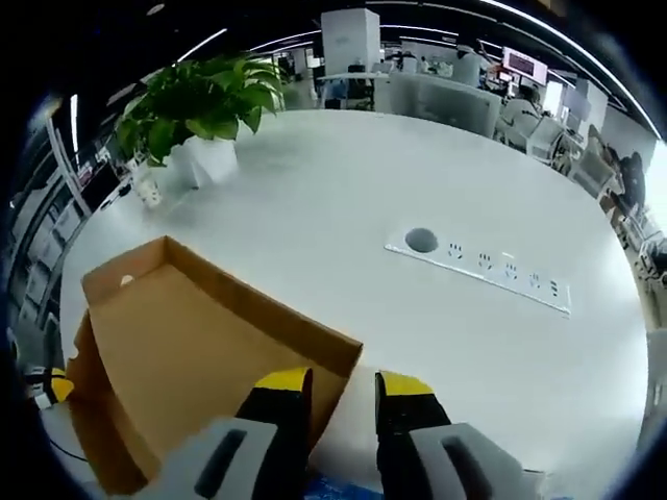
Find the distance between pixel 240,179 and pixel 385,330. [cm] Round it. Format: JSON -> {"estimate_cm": 40}
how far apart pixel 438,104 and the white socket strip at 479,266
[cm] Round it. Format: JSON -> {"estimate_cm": 72}
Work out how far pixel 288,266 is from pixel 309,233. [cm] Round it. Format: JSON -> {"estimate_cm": 5}
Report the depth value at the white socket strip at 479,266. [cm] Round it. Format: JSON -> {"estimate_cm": 23}
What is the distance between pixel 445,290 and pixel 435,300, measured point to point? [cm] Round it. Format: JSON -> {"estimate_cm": 2}
